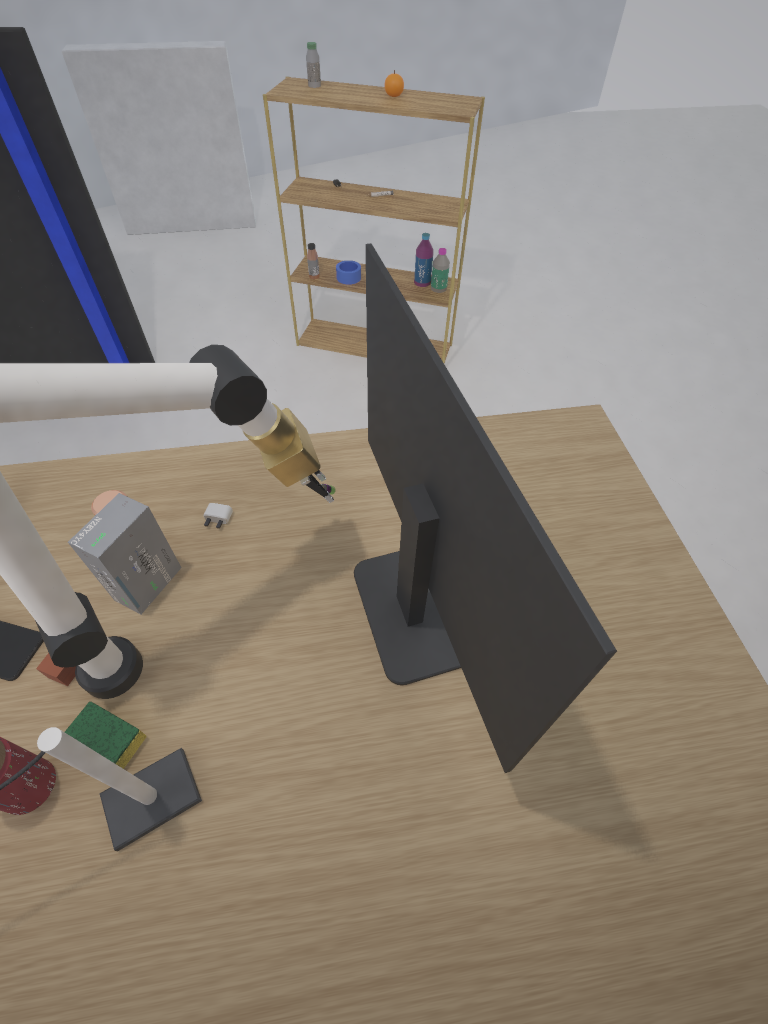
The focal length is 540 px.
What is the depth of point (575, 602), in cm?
36.7
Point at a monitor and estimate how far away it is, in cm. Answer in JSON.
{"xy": [464, 547], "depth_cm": 56.6}
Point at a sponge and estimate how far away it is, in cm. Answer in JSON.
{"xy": [106, 734], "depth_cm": 70.7}
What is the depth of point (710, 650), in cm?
82.6
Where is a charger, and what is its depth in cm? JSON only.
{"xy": [217, 514], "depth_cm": 94.5}
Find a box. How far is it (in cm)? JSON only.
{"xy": [127, 552], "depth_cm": 76.6}
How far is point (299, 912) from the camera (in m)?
0.624
